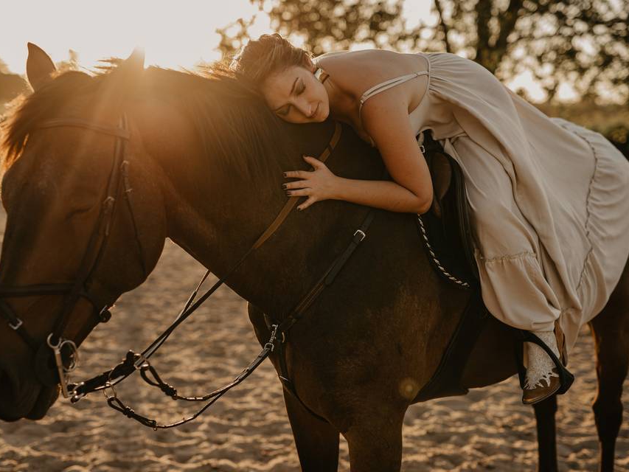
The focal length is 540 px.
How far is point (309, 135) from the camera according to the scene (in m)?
2.15

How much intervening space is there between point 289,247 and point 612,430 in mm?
2880

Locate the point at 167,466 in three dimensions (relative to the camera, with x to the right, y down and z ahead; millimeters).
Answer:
(-1091, 1703, 3983)

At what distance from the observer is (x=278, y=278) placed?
207 centimetres

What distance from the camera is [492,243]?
220 cm

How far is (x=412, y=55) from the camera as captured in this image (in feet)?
7.80

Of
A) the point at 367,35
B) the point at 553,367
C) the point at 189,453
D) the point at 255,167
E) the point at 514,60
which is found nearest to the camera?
the point at 255,167

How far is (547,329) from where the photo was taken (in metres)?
2.32

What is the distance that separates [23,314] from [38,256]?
19 cm

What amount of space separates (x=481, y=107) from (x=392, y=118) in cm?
57

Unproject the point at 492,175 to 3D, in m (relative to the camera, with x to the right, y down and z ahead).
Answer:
(0.74, -0.25, 2.28)

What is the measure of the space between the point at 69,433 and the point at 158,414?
757mm

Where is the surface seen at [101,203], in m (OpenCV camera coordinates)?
(-0.67, -0.10, 1.69)

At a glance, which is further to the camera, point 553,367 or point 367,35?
point 367,35

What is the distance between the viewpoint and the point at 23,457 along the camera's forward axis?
401 cm

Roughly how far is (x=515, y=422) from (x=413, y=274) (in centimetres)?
343

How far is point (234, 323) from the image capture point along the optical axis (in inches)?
303

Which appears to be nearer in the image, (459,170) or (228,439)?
(459,170)

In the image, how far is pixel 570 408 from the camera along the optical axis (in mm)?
5120

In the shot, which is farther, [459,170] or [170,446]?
[170,446]

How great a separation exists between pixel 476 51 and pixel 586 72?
15.5 feet

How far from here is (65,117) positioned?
5.53 ft

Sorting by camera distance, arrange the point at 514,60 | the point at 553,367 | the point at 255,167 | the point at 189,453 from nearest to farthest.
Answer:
the point at 255,167, the point at 553,367, the point at 189,453, the point at 514,60
